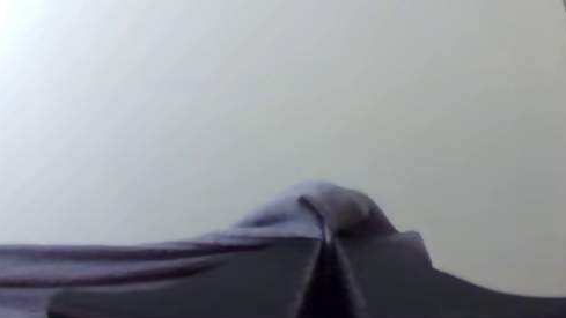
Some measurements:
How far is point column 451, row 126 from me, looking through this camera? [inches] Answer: Roughly 10.0in
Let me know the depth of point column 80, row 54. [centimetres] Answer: Roughly 29.2cm
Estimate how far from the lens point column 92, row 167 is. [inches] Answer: Roughly 11.3in
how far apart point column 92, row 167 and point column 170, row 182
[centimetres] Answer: Roughly 7.1cm
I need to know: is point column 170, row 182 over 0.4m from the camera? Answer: No
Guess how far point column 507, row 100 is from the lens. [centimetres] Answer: Roughly 25.0cm
